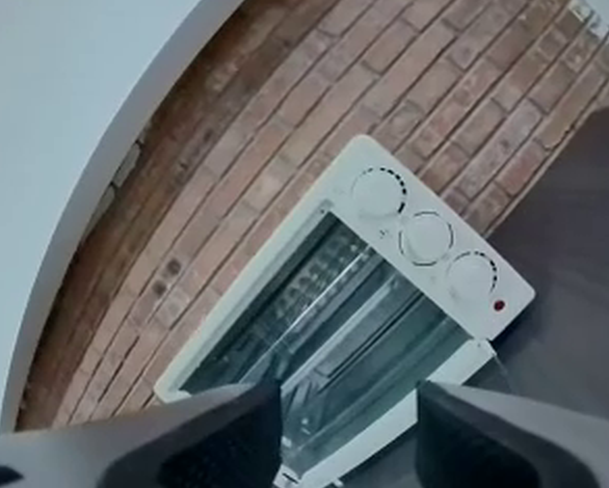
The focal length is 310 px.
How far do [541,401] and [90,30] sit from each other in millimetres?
904

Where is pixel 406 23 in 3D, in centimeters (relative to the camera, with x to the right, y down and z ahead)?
(19.1, -43.2, 51.3)

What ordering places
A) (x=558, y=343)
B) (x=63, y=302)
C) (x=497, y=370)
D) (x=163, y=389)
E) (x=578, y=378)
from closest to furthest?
(x=578, y=378) < (x=558, y=343) < (x=497, y=370) < (x=163, y=389) < (x=63, y=302)

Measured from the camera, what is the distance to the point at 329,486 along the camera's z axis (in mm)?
365

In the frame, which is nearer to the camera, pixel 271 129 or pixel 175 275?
pixel 271 129

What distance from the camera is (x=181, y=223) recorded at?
67.2cm

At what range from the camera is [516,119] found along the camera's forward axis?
496 mm

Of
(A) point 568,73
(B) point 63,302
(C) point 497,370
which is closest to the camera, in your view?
(C) point 497,370

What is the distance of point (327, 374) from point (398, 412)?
27.7cm

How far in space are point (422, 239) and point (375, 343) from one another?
0.339m

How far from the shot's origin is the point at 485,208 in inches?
21.13

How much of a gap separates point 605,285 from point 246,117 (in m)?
0.634

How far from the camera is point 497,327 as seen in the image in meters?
0.288

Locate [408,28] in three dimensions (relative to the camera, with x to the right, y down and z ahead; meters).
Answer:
(0.194, -0.423, 0.514)

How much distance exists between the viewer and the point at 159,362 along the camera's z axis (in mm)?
746

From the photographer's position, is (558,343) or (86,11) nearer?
(558,343)

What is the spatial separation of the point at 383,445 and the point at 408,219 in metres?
0.250

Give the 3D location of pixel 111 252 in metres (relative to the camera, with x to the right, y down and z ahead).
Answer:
(-0.478, 0.023, 0.727)

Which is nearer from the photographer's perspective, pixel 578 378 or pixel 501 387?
pixel 578 378

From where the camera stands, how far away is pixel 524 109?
48.9 centimetres

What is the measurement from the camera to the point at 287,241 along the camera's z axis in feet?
1.036

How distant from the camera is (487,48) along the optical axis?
48.6cm

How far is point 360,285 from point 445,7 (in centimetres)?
57.6
